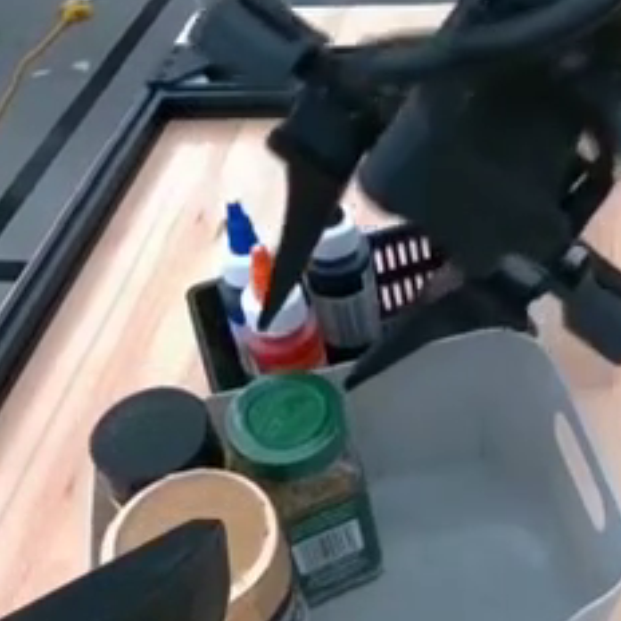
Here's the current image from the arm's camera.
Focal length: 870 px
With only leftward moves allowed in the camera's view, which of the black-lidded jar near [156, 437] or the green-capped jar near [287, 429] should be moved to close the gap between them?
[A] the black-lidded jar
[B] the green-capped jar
[B] the green-capped jar
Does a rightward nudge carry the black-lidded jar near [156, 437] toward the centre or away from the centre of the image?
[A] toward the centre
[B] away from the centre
[A] toward the centre
